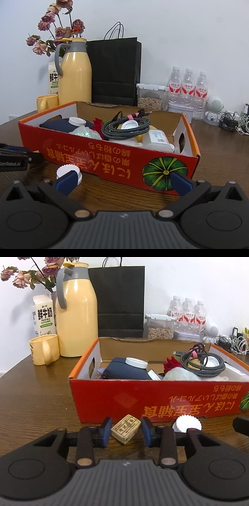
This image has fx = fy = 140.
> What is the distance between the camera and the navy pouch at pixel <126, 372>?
217 mm
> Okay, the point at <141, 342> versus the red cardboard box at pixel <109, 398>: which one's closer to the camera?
The red cardboard box at pixel <109, 398>
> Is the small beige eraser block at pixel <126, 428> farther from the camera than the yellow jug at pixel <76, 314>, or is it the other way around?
The yellow jug
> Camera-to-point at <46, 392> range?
259 mm
